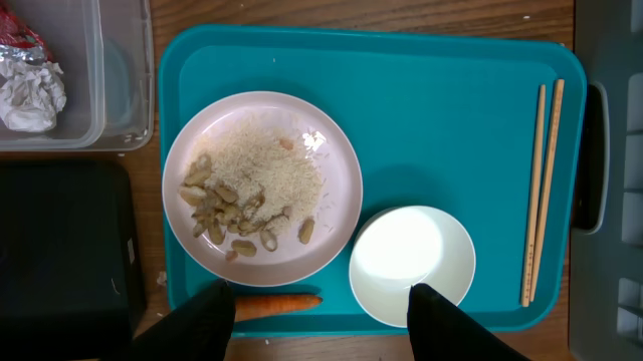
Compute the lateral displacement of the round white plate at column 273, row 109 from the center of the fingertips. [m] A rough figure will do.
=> Just about 0.05 metres to the left.
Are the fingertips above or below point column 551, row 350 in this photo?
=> The fingertips appear above point column 551, row 350 in the photo.
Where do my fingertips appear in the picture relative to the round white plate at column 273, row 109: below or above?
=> In the picture, the fingertips are below the round white plate at column 273, row 109.
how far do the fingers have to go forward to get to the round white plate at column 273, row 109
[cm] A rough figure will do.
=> Approx. 24 centimetres.
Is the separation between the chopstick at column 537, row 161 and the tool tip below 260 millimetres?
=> No.
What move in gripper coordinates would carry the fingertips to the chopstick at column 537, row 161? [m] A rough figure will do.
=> Go 0.22 metres to the right, 0.06 metres down and 0.24 metres forward.
